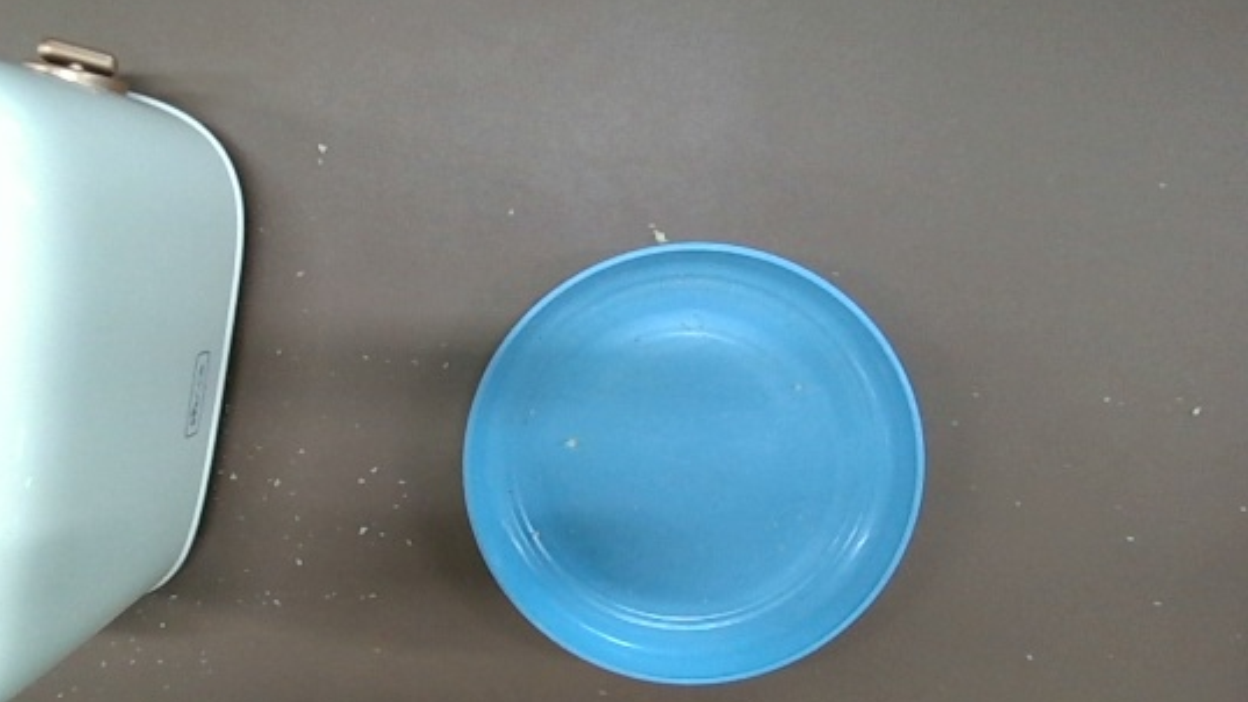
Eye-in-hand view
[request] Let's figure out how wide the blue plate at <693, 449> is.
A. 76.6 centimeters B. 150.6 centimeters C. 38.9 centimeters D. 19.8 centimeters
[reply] D
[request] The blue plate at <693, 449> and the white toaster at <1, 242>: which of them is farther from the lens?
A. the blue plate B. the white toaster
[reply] A
